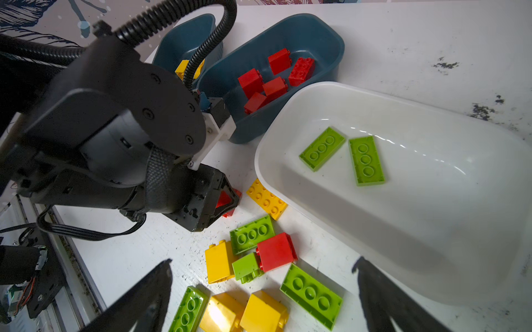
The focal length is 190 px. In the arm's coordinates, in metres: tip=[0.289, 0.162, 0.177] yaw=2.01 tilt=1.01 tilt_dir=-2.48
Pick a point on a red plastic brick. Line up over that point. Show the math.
Red plastic brick: pixel (276, 251)
Where the gripper would land: (307, 270)
Offset right in the image ~ -0.031 m
Offset up in the image ~ 0.018 m
Image right, in the arm's axes = (cos(yaw), sin(yaw)) = (cos(2.01), sin(2.01)) = (-0.425, 0.905)
Image up, in the arm's axes = (-sin(yaw), cos(yaw)) = (-0.905, -0.425)
Move = offset right * image right + offset up * image up = -0.031 * (-0.425, 0.905) + 0.018 * (-0.905, -0.425) = (-0.003, -0.036) m
Goal = tip + move = (0.289, 0.162) + (-0.003, -0.036) = (0.286, 0.126) m
Length of the move = sqrt((-0.003)**2 + (-0.036)**2) = 0.036 m
Already lined up (within 0.02 m)? 0.036 >= 0.02, so no
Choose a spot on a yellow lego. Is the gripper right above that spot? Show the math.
Yellow lego: pixel (265, 198)
Where the gripper would land: (307, 270)
Offset right in the image ~ -0.051 m
Offset up in the image ~ 0.088 m
Image right, in the arm's axes = (cos(yaw), sin(yaw)) = (cos(2.01), sin(2.01)) = (-0.425, 0.905)
Image up, in the arm's axes = (-sin(yaw), cos(yaw)) = (-0.905, -0.425)
Move = offset right * image right + offset up * image up = -0.051 * (-0.425, 0.905) + 0.088 * (-0.905, -0.425) = (-0.058, -0.084) m
Goal = tip + move = (0.289, 0.162) + (-0.058, -0.084) = (0.231, 0.078) m
Length of the move = sqrt((-0.058)**2 + (-0.084)**2) = 0.102 m
Lined up (within 0.02 m)? 0.102 >= 0.02, so no
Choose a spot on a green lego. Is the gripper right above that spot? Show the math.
Green lego: pixel (302, 287)
Where the gripper would land: (307, 270)
Offset right in the image ~ -0.007 m
Offset up in the image ~ -0.017 m
Image right, in the arm's axes = (cos(yaw), sin(yaw)) = (cos(2.01), sin(2.01)) = (-0.425, 0.905)
Image up, in the arm's axes = (-sin(yaw), cos(yaw)) = (-0.905, -0.425)
Move = offset right * image right + offset up * image up = -0.007 * (-0.425, 0.905) + (-0.017) * (-0.905, -0.425) = (0.018, 0.001) m
Goal = tip + move = (0.289, 0.162) + (0.018, 0.001) = (0.307, 0.163) m
Length of the move = sqrt(0.018**2 + 0.001**2) = 0.018 m
Lined up (within 0.02 m)? 0.018 < 0.02, so yes
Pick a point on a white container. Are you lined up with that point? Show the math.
White container: pixel (440, 225)
Where the gripper would land: (307, 270)
Offset right in the image ~ 0.150 m
Offset up in the image ~ 0.039 m
Image right, in the arm's axes = (cos(yaw), sin(yaw)) = (cos(2.01), sin(2.01)) = (-0.425, 0.905)
Image up, in the arm's axes = (-sin(yaw), cos(yaw)) = (-0.905, -0.425)
Move = offset right * image right + offset up * image up = 0.150 * (-0.425, 0.905) + 0.039 * (-0.905, -0.425) = (-0.099, 0.119) m
Goal = tip + move = (0.289, 0.162) + (-0.099, 0.119) = (0.190, 0.281) m
Length of the move = sqrt((-0.099)**2 + 0.119**2) = 0.155 m
Lined up (within 0.02 m)? 0.155 >= 0.02, so no
